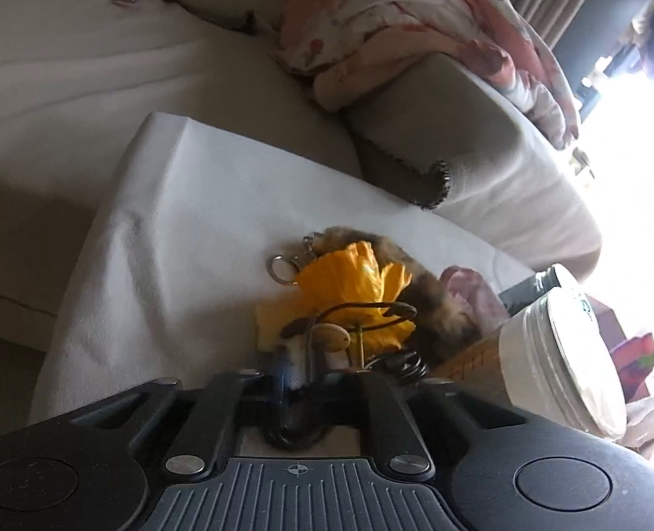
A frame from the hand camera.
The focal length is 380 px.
Q: How far does point <32, 122> lie from the point of view of this shot?
A: About 246 mm.
Q: Point <96, 81> or point <0, 212>: which one is nearer the camera?
A: Point <0, 212>.
Q: Can you tell how far point <23, 57> is from the camera?
A: About 267 mm.
Q: I'd like to know the distance between point <23, 57> and point <377, 291>.
A: About 436 mm.
Q: How far away does point <377, 291> sit from the point where this was shot?
A: About 160 mm.
